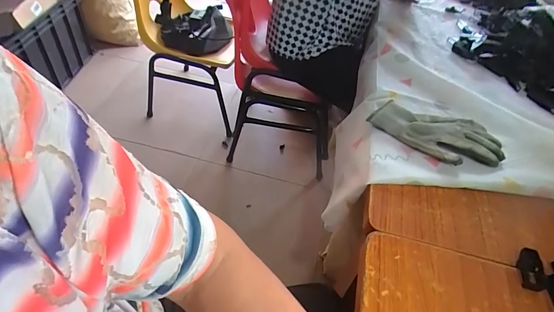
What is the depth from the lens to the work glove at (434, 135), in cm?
59.1
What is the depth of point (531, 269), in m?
0.431
